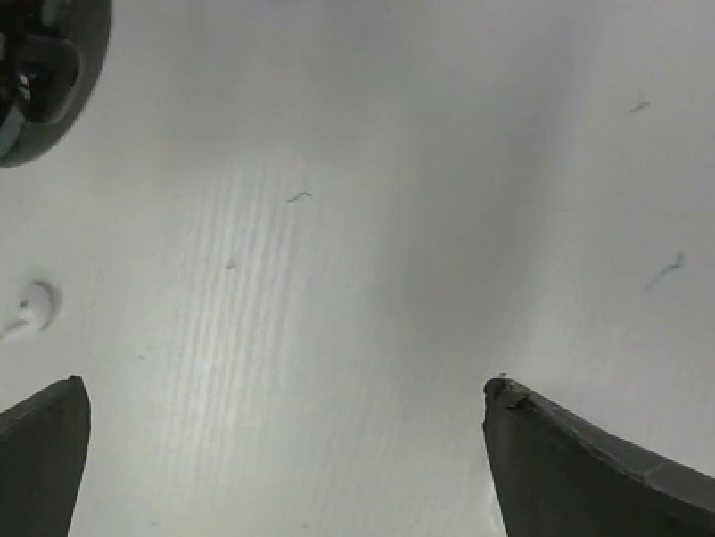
1. Range to point x=473, y=129?
1: 26.3 centimeters
2: 8.8 centimeters
3: 15.2 centimeters
1
2. does point x=54, y=323 sit further than 60 centimeters away from the lens
1: Yes
2: No
2
3. Report the depth value at point x=323, y=521.
1: 132.8 centimeters
2: 13.3 centimeters
3: 61.7 centimeters
4: 28.6 centimeters
4
4. quick q: point x=371, y=202 under 40 centimeters from the cam?
1: Yes
2: No
1
